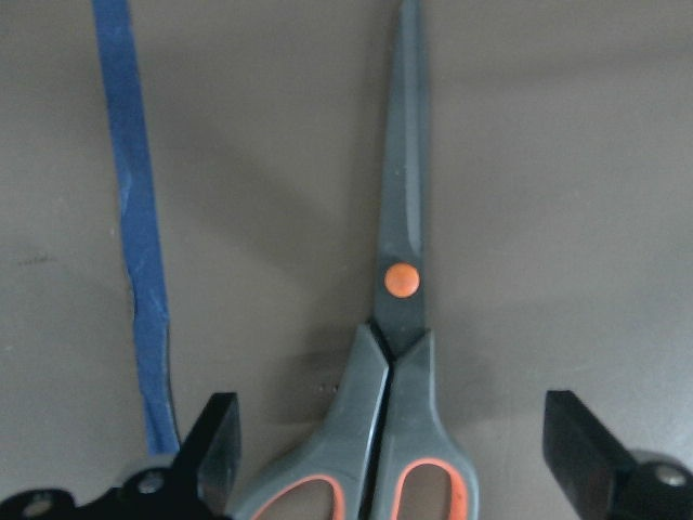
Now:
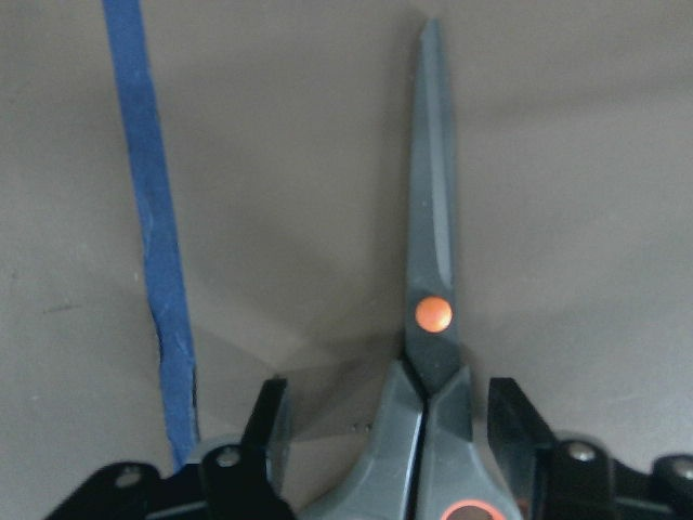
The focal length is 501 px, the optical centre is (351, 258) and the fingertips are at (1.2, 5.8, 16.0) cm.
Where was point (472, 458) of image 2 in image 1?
[433, 418]
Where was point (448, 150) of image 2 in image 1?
[423, 119]
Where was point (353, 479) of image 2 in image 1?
[318, 436]
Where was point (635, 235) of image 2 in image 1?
[597, 213]
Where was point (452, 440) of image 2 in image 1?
[414, 400]
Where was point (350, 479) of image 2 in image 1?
[315, 436]
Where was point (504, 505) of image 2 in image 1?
[461, 463]
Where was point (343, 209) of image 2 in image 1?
[319, 174]
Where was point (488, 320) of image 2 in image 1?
[456, 290]
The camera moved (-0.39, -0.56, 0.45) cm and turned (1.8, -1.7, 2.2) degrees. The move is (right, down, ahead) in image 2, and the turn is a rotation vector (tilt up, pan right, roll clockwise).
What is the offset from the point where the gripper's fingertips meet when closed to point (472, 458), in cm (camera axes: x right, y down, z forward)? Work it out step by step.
Match in image 1: (433, 418)
Lens distortion: small
Without the rotation = (433, 418) rotated by (-1.8, 1.7, -2.2) degrees = (456, 433)
Disparity in y = 433 − 458 = -25 px
Pixels from centre = 433 − 258 = 175 px
Depth = (focal length × move down − pixels from centre × move ahead) ÷ disparity = (501 × (-0.56) − 175 × 0.45) ÷ (-25) = (-280.56 − 78.75) ÷ (-25) = -359.31 ÷ (-25) = 14.4 cm
Right of the camera = (x − centre x) × depth ÷ focal length = (472 − 351) × 14.4 ÷ 501 = 3.5 cm
Down from the camera = (y − centre y) × depth ÷ focal length = (458 − 258) × 14.4 ÷ 501 = 5.7 cm
From the fingertips = (right, down, depth) − fingertips = (3.5, 5.7, 14.4) − (1.2, 5.8, 16.0) = (2.3, -0.1, -1.6) cm
Would closing now pinch that exact spot? maybe
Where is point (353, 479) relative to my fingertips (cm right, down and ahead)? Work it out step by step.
Match in image 1: (318, 436)
Lens distortion: small
Without the rotation = (318, 436) rotated by (-1.8, 1.7, -2.2) degrees = (340, 455)
Disparity in y = 455 − 479 = -24 px
Pixels from centre = 455 − 258 = 197 px
Depth = (focal length × move down − pixels from centre × move ahead) ÷ disparity = (501 × (-0.56) − 197 × 0.45) ÷ (-24) = (-280.56 − 88.65) ÷ (-24) = -369.21 ÷ (-24) = 15.4 cm
Right of the camera = (x − centre x) × depth ÷ focal length = (353 − 351) × 15.4 ÷ 501 = 0.1 cm
Down from the camera = (y − centre y) × depth ÷ focal length = (479 − 258) × 15.4 ÷ 501 = 6.8 cm
From the fingertips = (right, down, depth) − fingertips = (0.1, 6.8, 15.4) − (1.2, 5.8, 16.0) = (-1.1, 1.0, -0.6) cm
Would closing now pinch that exact spot? yes
